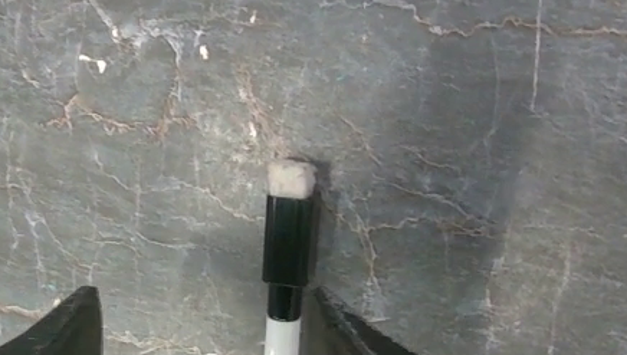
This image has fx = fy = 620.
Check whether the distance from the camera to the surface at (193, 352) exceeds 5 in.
Yes
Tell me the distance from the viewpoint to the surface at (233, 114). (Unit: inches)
Approximately 6.6 in
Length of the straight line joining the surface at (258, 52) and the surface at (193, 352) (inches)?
Approximately 3.4 in
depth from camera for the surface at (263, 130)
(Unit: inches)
Approximately 6.5 in
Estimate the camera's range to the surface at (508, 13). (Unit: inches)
Approximately 6.0 in
